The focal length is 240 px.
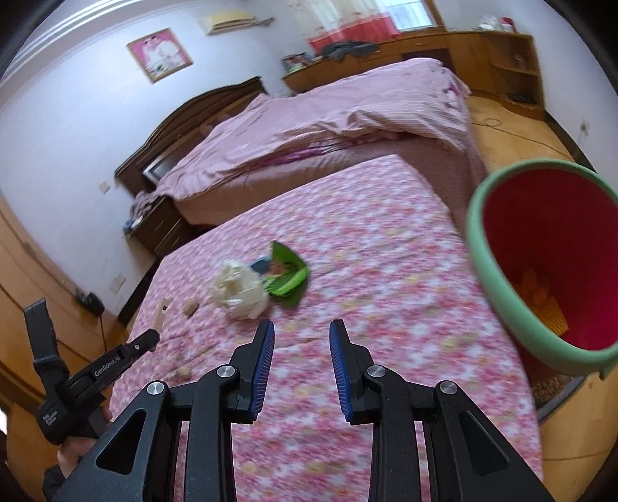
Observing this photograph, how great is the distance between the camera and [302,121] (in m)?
1.02

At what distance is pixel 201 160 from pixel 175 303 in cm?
162.7

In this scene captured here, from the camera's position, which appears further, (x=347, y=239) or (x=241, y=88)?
(x=241, y=88)

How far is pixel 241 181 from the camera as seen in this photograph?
3.434 feet

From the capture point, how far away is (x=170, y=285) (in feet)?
1.36

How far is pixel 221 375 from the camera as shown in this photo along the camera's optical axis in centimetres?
7.4

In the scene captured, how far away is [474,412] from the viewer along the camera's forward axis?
50 mm

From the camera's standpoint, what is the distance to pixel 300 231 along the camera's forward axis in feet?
1.05

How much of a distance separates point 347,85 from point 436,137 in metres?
1.25

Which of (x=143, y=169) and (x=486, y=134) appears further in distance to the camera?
(x=143, y=169)

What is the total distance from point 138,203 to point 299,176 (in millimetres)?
1511

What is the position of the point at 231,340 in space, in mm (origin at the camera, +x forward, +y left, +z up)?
(247, 79, -84)

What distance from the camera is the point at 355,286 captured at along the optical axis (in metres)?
0.22

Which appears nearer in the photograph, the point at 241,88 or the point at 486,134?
the point at 486,134

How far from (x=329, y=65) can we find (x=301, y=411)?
3.38 meters

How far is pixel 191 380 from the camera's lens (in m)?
0.23

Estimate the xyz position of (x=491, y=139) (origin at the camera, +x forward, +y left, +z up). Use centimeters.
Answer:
(108.5, -128.4, 85.6)
